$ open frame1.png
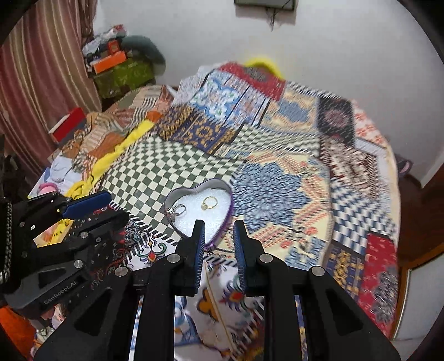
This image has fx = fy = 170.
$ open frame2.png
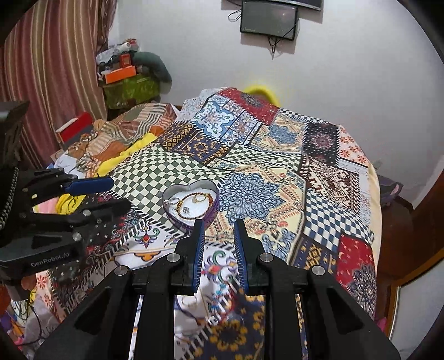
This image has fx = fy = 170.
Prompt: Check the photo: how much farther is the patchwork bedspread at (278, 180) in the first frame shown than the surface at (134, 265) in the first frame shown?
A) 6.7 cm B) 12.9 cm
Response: A)

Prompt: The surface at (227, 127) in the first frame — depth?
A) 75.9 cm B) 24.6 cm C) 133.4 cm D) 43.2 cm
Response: D)

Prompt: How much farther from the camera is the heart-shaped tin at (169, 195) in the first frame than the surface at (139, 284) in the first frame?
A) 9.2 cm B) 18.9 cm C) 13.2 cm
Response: B)

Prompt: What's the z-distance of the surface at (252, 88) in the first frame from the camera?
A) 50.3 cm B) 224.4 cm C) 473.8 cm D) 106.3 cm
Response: A)

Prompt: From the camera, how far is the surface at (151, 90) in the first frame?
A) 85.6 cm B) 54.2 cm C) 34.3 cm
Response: A)

